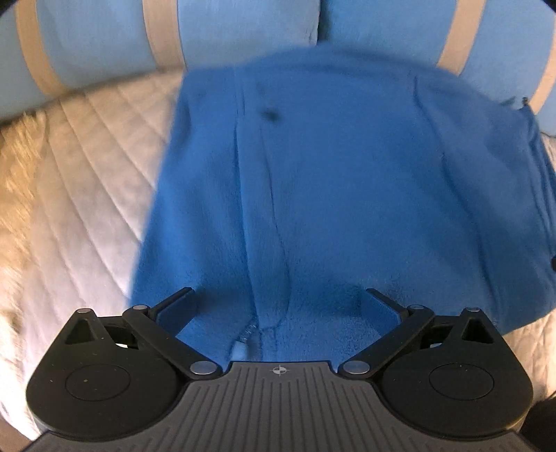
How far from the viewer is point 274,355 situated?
0.423ft

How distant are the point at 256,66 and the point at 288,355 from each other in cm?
27.7

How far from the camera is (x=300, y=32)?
0.772 feet

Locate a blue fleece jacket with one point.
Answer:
(347, 181)

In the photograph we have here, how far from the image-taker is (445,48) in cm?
21.7

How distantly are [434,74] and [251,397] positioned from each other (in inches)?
14.79

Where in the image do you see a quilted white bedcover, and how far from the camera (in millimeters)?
(76,181), 209 millimeters

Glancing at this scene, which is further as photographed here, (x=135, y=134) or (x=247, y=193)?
(x=135, y=134)

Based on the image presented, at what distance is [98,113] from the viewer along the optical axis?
240 millimetres

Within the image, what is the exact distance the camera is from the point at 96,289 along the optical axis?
0.17 meters

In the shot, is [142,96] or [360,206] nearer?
[360,206]

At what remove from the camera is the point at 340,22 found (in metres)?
0.23

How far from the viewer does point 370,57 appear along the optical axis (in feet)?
0.81

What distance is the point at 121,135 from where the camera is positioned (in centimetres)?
22.7

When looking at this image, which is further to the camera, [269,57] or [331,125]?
[269,57]

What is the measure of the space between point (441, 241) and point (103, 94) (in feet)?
1.37

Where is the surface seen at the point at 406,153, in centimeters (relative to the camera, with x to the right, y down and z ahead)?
(11.4, -6.8, 20.1)

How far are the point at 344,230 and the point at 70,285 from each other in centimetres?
23.9

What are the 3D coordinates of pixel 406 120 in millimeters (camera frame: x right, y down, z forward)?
(126, -108, 214)
